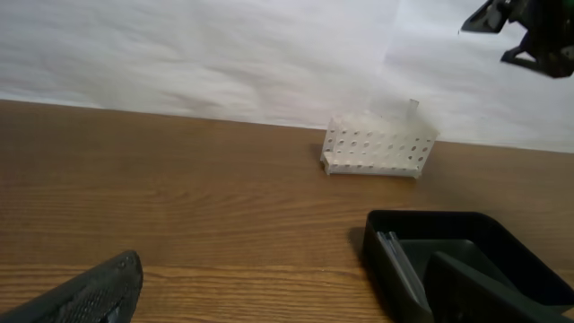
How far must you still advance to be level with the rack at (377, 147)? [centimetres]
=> 38.7
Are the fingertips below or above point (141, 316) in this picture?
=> above
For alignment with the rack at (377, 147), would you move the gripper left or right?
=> right
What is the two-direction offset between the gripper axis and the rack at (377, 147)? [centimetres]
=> 13.7 to the right; 12.3 down
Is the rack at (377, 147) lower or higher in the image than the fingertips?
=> higher
